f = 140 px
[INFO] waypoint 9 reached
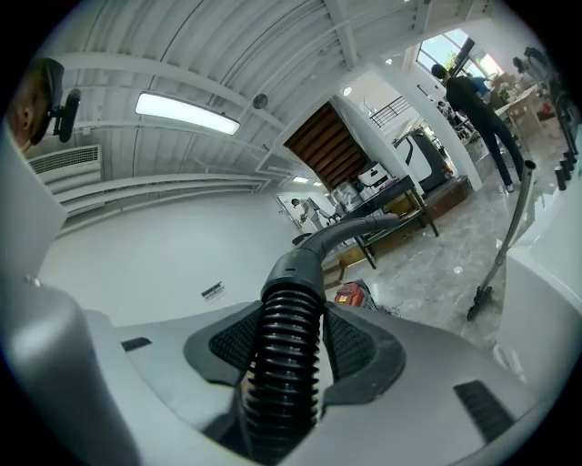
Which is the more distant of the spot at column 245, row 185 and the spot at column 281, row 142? The spot at column 245, row 185.
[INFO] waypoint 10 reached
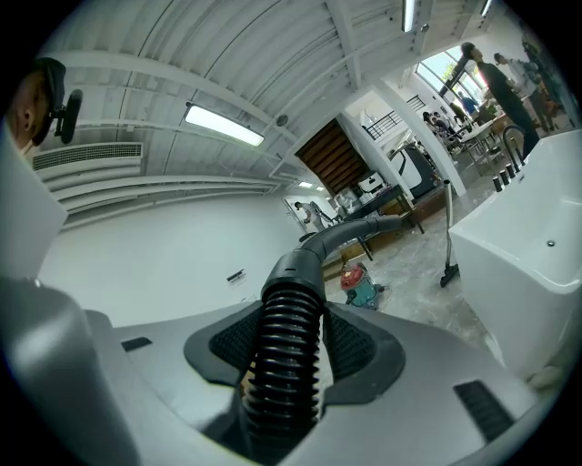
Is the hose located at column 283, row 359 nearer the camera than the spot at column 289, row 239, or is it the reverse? The closer one is the hose located at column 283, row 359.
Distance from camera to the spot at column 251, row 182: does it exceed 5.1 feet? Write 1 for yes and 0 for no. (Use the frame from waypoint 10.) 1
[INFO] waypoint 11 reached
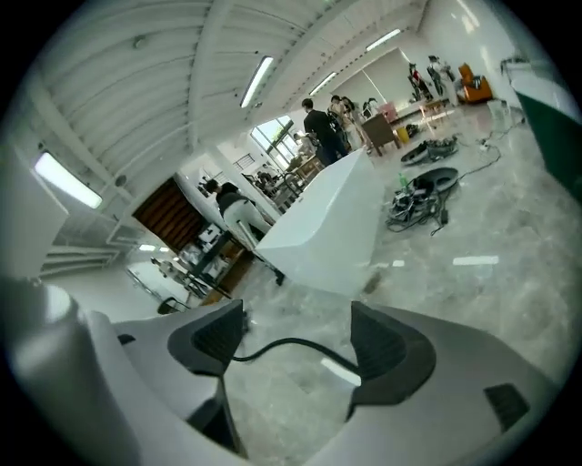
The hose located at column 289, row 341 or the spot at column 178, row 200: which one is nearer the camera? The hose located at column 289, row 341 is closer.
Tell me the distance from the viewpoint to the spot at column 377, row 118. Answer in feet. Depth: 5.9 feet.
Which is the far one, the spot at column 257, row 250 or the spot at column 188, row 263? The spot at column 188, row 263 sits farther back.
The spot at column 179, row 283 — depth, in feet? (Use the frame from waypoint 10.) Around 4.4 feet.
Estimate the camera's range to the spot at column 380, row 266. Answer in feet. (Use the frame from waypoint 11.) Roughly 2.8 feet from the viewpoint.
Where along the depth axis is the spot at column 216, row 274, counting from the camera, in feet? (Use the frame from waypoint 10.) About 5.8 feet.
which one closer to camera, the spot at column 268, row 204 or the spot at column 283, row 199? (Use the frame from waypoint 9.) Pretty sure it's the spot at column 268, row 204.
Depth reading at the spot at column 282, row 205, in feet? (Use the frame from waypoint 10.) The depth is 13.6 feet.
